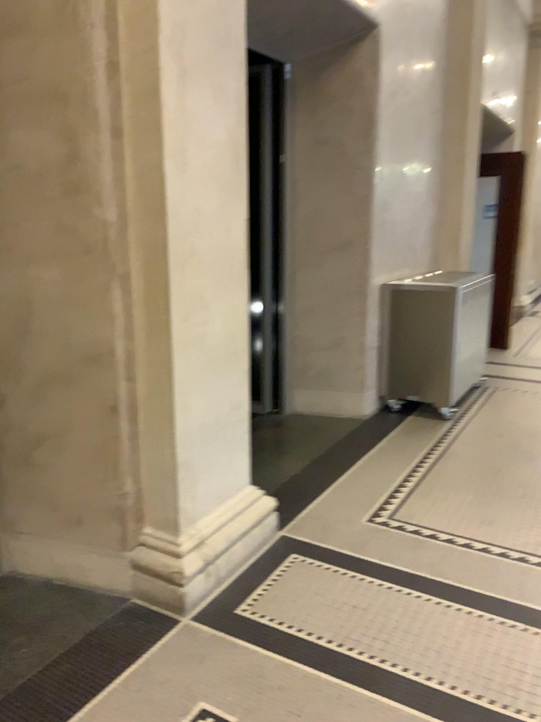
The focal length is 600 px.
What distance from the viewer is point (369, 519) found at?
306cm

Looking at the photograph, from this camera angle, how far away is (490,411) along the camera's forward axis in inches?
186

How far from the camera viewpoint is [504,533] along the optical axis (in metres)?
2.90

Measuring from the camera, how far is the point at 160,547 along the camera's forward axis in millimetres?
2365

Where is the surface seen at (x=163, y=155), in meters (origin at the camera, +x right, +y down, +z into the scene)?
(-0.37, -0.68, 2.08)

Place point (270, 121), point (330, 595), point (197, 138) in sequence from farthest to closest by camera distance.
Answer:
point (270, 121) > point (330, 595) > point (197, 138)

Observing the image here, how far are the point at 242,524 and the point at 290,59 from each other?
3.16 metres

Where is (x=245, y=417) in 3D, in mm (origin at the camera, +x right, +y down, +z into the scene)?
(-112, 299, 2797)

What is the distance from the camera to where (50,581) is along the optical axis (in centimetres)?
253

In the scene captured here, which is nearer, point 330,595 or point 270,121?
point 330,595

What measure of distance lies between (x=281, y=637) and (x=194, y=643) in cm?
31

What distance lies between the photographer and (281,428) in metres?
4.40

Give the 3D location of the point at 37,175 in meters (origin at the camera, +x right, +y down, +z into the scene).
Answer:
(-0.83, -0.64, 2.15)

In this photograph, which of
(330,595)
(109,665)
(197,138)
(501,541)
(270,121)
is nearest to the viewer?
(109,665)

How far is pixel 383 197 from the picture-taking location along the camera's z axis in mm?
4570

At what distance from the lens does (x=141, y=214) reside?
2.14m

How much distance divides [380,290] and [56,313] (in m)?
2.88

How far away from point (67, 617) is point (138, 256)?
1392 mm

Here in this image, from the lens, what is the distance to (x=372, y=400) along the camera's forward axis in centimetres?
471

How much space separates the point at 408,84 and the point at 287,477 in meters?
3.16

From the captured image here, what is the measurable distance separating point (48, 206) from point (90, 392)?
70cm

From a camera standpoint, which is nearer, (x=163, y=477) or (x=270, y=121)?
(x=163, y=477)

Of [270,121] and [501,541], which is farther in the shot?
[270,121]
